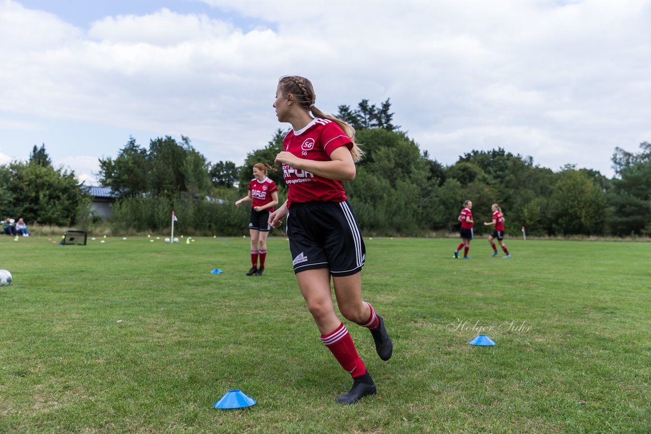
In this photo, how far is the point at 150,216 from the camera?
3681cm

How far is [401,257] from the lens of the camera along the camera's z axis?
17.4 meters

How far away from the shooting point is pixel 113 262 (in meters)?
12.9

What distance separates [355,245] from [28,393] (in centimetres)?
242

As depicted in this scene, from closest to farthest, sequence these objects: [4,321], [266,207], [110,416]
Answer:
1. [110,416]
2. [4,321]
3. [266,207]

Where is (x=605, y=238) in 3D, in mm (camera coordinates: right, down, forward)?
(28986, 2181, 50500)

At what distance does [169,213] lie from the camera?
37031 mm

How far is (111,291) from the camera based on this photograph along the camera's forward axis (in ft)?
25.5

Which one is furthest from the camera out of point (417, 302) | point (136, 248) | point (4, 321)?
point (136, 248)

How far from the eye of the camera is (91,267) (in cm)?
1145

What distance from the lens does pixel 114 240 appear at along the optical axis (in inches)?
1104

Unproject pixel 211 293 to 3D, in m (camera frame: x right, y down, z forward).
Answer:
(-1.83, 1.23, 7.85)

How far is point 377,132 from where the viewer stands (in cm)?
6812

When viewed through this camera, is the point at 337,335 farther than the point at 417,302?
No

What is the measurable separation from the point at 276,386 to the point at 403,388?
91cm

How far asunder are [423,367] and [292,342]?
1387mm

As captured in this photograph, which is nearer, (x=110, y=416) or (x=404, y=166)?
(x=110, y=416)

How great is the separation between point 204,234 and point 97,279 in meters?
29.1

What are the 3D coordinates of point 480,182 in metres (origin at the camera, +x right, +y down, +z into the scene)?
(20.42, -4.53, 64.44)

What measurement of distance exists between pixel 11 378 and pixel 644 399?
4.41 meters

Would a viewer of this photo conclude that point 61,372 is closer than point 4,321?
Yes

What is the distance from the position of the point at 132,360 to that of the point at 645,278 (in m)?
11.2

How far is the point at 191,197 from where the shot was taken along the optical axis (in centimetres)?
4128
